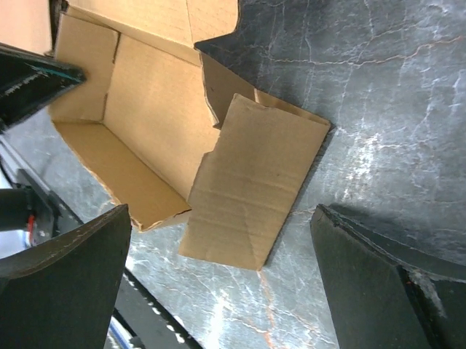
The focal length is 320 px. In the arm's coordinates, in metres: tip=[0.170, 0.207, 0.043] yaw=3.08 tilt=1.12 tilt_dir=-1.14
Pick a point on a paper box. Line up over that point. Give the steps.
Paper box: pixel (140, 119)
Going straight down, the gripper lands at: (224, 210)
Error right in the image ≈ -0.127 m
Error up in the image ≈ 0.067 m
Image right, in the arm's axes = (cos(yaw), sin(yaw)) = (cos(3.08), sin(3.08)) = (-0.998, 0.062)
Image up, in the arm's axes = (-sin(yaw), cos(yaw)) = (-0.062, -0.998)
Move = error right * image right + error up * image up = -0.127 * (-0.998, 0.062) + 0.067 * (-0.062, -0.998) = (0.123, -0.075) m
Target = tip + move = (0.170, 0.207) + (0.123, -0.075) = (0.293, 0.132) m
Distance to move = sqrt(0.123^2 + (-0.075)^2) = 0.144 m
Lined up already (within 0.02 m)? 0.144 >= 0.02, so no
